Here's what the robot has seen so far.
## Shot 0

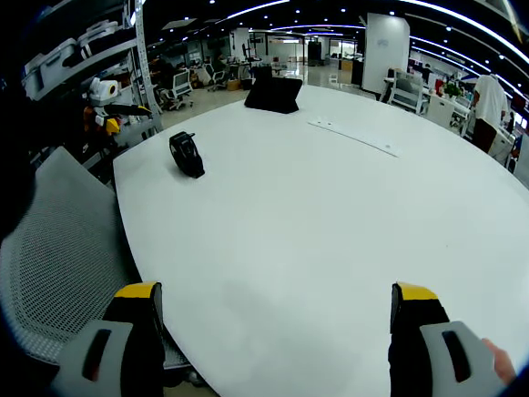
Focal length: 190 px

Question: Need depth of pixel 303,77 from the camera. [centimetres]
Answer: 448.3

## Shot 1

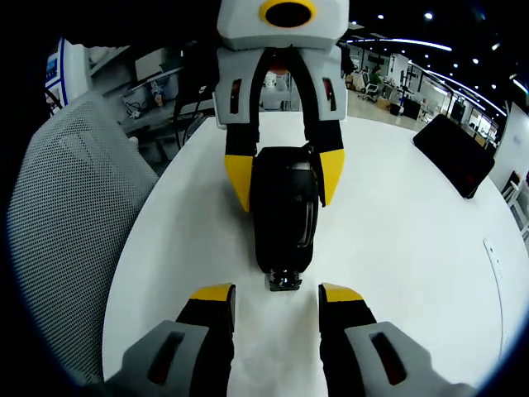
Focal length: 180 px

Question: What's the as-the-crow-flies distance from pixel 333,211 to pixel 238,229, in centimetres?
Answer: 10.7

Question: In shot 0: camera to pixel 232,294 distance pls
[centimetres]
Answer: 21.6

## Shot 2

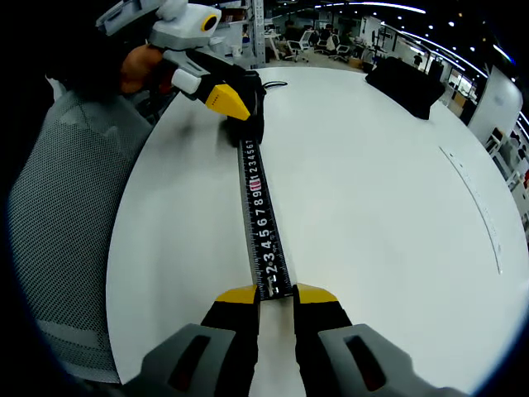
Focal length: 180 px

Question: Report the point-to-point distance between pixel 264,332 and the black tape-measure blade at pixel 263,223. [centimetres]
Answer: 8.8

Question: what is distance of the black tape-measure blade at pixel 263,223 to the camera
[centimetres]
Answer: 14.0

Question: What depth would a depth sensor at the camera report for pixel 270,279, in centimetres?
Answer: 11.5

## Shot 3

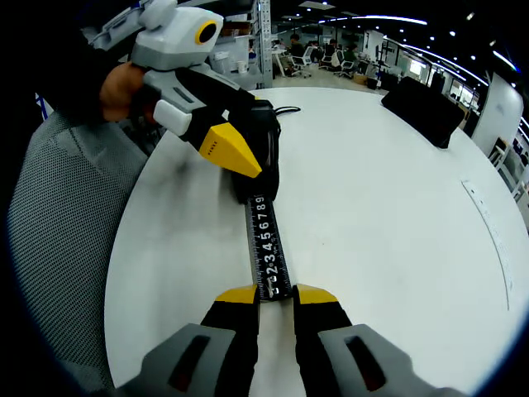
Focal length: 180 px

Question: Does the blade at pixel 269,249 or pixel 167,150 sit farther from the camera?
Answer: pixel 167,150

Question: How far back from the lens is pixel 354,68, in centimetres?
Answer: 324.1

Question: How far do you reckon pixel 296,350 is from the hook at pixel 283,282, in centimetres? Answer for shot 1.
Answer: 5.9

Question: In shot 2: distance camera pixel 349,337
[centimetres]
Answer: 5.0

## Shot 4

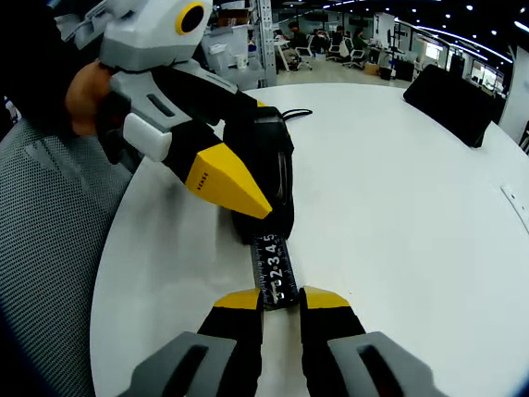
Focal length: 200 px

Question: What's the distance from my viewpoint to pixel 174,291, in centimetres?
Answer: 13.2

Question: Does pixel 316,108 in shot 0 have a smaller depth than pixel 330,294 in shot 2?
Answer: No.

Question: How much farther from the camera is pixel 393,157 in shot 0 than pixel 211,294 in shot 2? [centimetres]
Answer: 29.6

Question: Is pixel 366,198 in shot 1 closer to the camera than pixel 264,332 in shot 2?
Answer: No.

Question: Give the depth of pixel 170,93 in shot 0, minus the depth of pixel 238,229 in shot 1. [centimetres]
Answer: 319.9

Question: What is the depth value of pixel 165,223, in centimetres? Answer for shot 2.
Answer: 16.0

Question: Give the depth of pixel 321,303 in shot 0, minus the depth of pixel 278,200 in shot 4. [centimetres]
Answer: 7.3

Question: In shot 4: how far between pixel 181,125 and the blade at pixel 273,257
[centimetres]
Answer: 10.1

